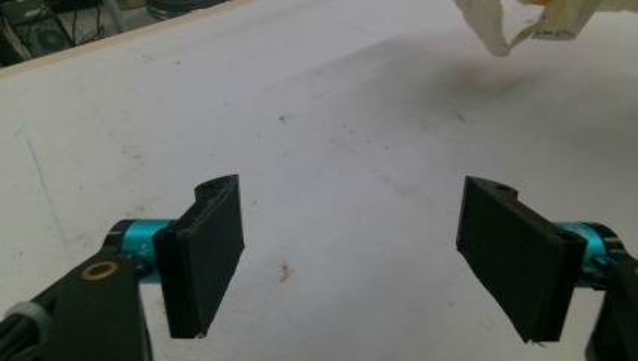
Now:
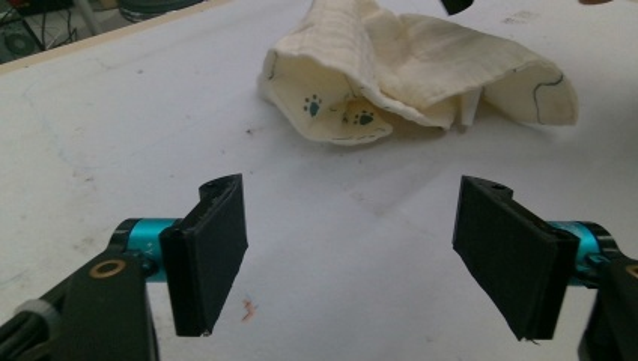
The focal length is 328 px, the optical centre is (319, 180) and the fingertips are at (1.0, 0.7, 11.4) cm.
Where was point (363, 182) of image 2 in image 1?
[389, 166]
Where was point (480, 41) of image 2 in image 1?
[503, 39]
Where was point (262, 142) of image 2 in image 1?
[294, 127]
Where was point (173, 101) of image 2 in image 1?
[210, 90]
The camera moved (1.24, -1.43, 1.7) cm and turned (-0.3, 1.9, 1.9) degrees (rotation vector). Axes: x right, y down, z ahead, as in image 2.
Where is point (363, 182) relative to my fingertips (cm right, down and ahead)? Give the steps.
Match in image 1: (389, 166)
Lens distortion: small
With the camera's turn undone = (389, 166) rotated by (0.3, -1.9, -1.9) degrees = (377, 162)
Parallax in y = 162 − 182 = -20 px
Pixels from centre = 162 − 180 = -18 px
Depth = (focal length × move down − pixels from centre × move ahead) / parallax = (328 × (-1.43) − (-18) × 1.7) / (-20) = (-469.04 − (-30.6)) / (-20) = -438.44 / (-20) = 21.9 cm
Right of the camera = (x − centre x) × depth / focal length = (363 − 319) × 21.9 / 328 = 2.9 cm
Down from the camera = (y − centre y) × depth / focal length = (182 − 180) × 21.9 / 328 = 0.1 cm
Offset = (right, down, depth) − fingertips = (2.9, 0.1, 21.9) − (1.0, 0.7, 11.4) = (1.9, -0.6, 10.5) cm
Between the fingers? no
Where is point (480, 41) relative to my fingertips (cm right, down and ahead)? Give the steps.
Match in image 1: (503, 39)
Lens distortion: small
With the camera's turn undone = (503, 39) rotated by (0.3, -1.9, -1.9) degrees = (485, 34)
Parallax in y = 34 − 41 = -7 px, too small to triangulate
Depth ≈ 24.6 cm
Right of the camera ≈ 12.2 cm
Down from the camera ≈ -10.6 cm
Offset = (right, down, depth) − fingertips = (12.2, -10.6, 24.6) − (1.0, 0.7, 11.4) = (11.2, -11.3, 13.2) cm
Between the fingers? no
